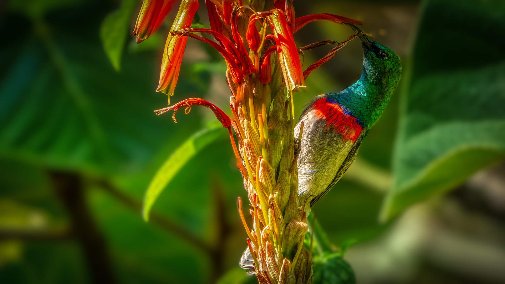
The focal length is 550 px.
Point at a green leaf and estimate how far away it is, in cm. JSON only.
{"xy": [178, 162], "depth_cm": 27.0}
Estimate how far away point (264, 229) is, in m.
0.200
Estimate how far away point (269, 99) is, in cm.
19.9
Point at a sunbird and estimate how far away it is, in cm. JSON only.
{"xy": [340, 127], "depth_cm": 21.9}
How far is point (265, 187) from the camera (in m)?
0.198
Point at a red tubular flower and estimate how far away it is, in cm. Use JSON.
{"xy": [287, 51], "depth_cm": 18.8}
